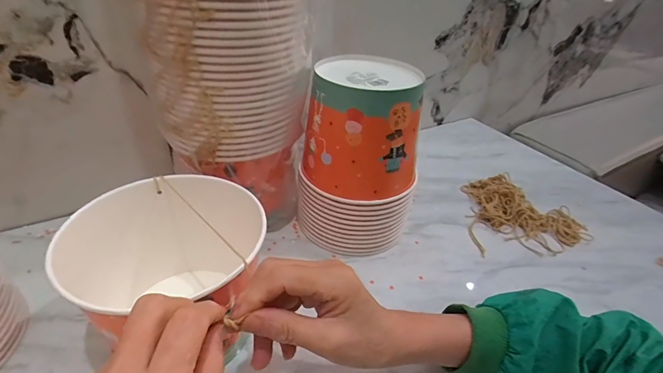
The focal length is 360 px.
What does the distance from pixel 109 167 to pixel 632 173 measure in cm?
119.8

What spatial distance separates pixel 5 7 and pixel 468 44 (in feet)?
2.461

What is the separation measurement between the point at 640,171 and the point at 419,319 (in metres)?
1.009

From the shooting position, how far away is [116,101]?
46.3cm

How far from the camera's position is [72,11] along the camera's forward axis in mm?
397

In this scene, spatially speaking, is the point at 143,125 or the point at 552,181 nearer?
the point at 143,125

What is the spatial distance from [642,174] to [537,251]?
72.9 cm

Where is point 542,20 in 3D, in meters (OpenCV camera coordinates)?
(0.572, -0.452, 0.979)

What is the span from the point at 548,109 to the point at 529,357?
102.9 cm

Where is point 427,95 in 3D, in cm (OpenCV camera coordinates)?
(20.9, -20.0, 78.7)

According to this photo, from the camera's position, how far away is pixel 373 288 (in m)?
0.445

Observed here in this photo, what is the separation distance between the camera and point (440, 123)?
2.764 feet

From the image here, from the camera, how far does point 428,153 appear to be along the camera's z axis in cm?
72.7

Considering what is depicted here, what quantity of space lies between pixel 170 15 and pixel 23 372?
0.355 metres

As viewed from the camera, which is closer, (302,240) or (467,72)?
(302,240)

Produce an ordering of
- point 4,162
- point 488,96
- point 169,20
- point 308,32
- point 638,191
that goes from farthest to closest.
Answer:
point 638,191, point 488,96, point 4,162, point 308,32, point 169,20

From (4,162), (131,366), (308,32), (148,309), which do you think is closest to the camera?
(131,366)

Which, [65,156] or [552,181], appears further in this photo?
[552,181]

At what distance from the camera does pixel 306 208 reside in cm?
48.6

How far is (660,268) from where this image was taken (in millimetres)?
502

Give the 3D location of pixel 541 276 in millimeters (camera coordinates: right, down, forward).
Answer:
(278, 120, 478)

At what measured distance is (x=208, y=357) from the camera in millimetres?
224

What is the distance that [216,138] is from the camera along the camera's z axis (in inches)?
15.35
